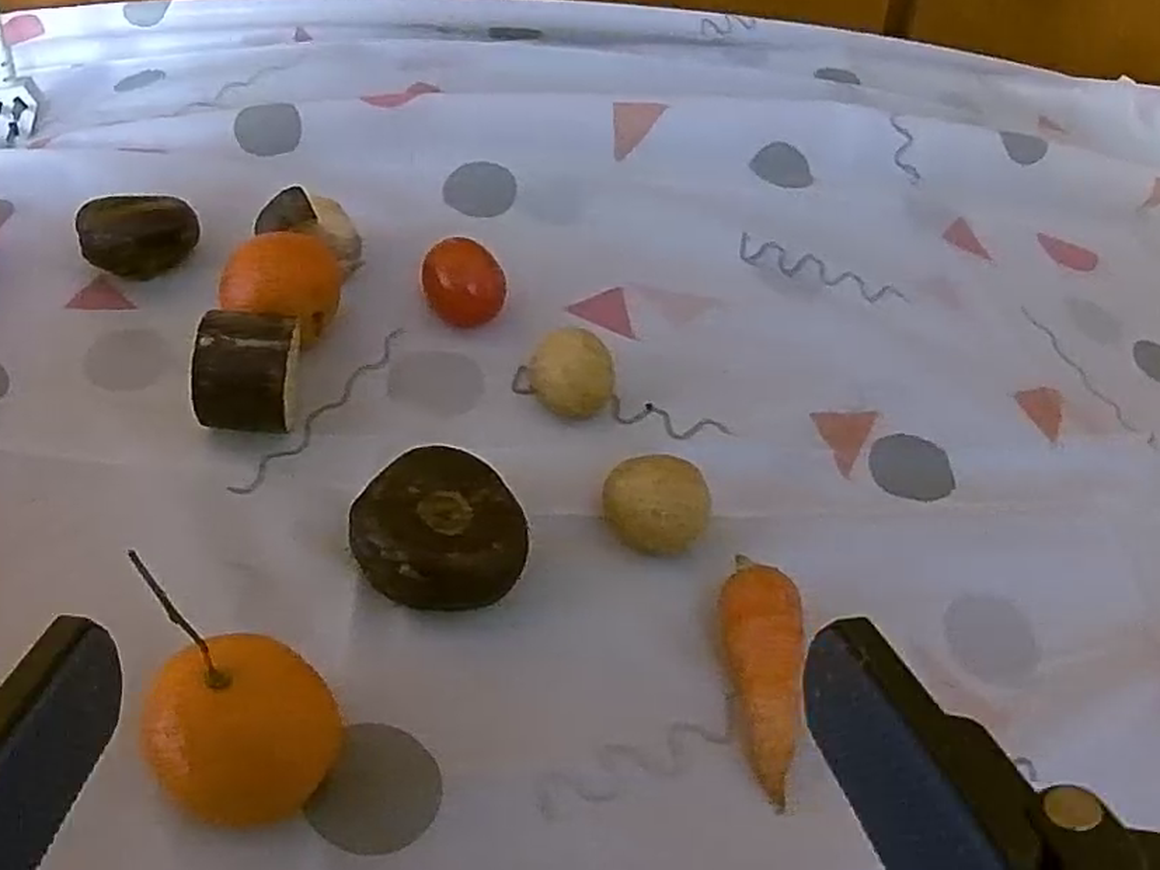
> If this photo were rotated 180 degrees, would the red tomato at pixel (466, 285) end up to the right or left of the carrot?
right
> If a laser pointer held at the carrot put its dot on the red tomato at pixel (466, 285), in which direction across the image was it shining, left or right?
left
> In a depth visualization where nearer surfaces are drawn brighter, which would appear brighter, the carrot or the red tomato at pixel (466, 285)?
the carrot
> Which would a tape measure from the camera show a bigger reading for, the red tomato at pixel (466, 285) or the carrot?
the red tomato
